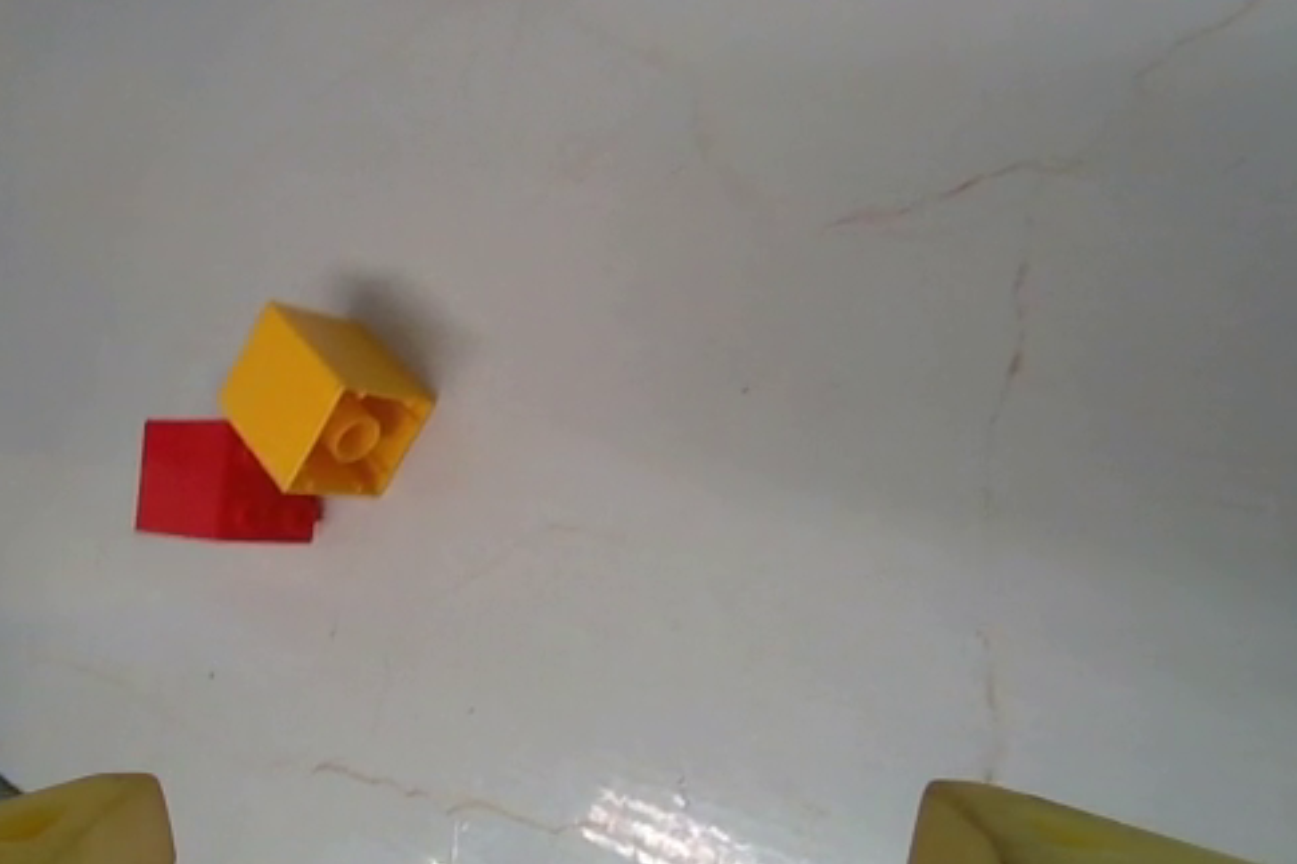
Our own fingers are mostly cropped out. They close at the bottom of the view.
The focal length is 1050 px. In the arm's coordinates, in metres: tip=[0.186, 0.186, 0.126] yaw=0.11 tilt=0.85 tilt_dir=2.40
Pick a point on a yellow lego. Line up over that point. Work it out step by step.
Yellow lego: at (322, 399)
Going straight down, the gripper lands at: (934, 714)
Gap right in the picture ≈ -0.126 m
Gap up in the picture ≈ 0.065 m
Picture right, in the arm's axes = (cos(yaw), sin(yaw)) = (cos(0.11), sin(0.11)) = (0.994, 0.110)
Picture up, in the arm's axes = (-sin(yaw), cos(yaw)) = (-0.110, 0.994)
Move = gap right * picture right + gap up * picture up = -0.126 * (0.994, 0.110) + 0.065 * (-0.110, 0.994) = (-0.132, 0.051) m
New position = tip + move = (0.186, 0.186) + (-0.132, 0.051) = (0.054, 0.237) m
Distance to move = sqrt((-0.132)^2 + 0.051^2) = 0.142 m
Lined up to begin with (within 0.02 m)? 0.142 >= 0.02, so no
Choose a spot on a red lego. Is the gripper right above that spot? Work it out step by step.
Red lego: at (207, 490)
Going straight down, the gripper lands at: (934, 714)
Gap right in the picture ≈ -0.170 m
Gap up in the picture ≈ 0.046 m
Picture right, in the arm's axes = (cos(yaw), sin(yaw)) = (cos(0.11), sin(0.11)) = (0.994, 0.110)
Picture up, in the arm's axes = (-sin(yaw), cos(yaw)) = (-0.110, 0.994)
Move = gap right * picture right + gap up * picture up = -0.170 * (0.994, 0.110) + 0.046 * (-0.110, 0.994) = (-0.174, 0.027) m
New position = tip + move = (0.186, 0.186) + (-0.174, 0.027) = (0.012, 0.213) m
Distance to move = sqrt((-0.174)^2 + 0.027^2) = 0.176 m
Lined up (within 0.02 m)? 0.176 >= 0.02, so no
